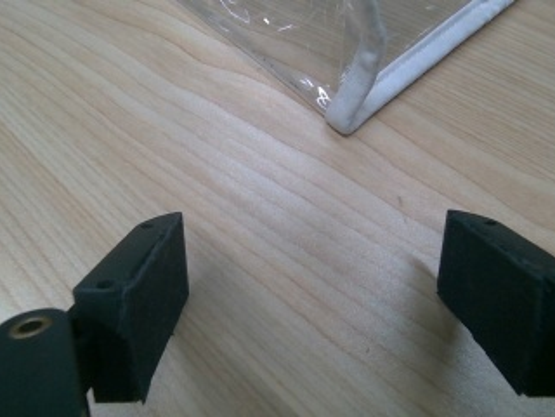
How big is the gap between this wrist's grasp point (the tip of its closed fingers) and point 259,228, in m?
0.016

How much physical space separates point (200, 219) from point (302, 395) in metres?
0.057

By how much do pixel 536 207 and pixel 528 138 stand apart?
0.029 metres

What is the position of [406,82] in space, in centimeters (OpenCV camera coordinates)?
(4.8, -4.7, 13.9)

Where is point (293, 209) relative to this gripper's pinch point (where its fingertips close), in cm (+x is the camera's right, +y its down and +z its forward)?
(-0.5, -0.8, 0.5)

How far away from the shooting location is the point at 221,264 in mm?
108

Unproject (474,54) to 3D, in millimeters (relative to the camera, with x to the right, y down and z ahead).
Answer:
(81, -63, 153)

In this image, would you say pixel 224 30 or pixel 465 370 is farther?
pixel 224 30

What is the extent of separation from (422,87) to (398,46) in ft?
0.071

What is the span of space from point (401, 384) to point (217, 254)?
0.059 metres

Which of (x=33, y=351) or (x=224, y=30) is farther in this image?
(x=224, y=30)

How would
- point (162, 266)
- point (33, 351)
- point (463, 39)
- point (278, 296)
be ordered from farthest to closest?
point (463, 39)
point (278, 296)
point (162, 266)
point (33, 351)

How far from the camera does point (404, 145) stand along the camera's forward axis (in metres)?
0.130

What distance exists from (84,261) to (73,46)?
9.8 cm

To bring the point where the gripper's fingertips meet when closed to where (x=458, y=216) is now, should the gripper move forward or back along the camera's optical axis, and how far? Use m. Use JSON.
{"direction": "back", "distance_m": 0.027}

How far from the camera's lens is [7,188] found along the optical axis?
4.76 inches

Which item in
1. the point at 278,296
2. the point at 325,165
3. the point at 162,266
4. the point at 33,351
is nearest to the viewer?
the point at 33,351

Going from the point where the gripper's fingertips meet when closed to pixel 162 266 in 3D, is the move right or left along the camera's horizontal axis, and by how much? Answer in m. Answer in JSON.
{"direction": "left", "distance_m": 0.033}

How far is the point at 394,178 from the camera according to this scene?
0.123 meters

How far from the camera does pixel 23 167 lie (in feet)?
0.409

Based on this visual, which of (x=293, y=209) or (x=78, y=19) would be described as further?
(x=78, y=19)

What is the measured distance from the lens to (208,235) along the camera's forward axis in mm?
113

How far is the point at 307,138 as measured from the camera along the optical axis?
131 millimetres

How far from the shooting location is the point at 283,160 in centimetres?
12.6

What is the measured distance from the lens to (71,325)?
59 millimetres

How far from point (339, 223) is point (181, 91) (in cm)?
7.8

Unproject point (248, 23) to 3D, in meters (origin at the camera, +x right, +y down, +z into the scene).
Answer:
(-0.012, -0.079, 0.161)
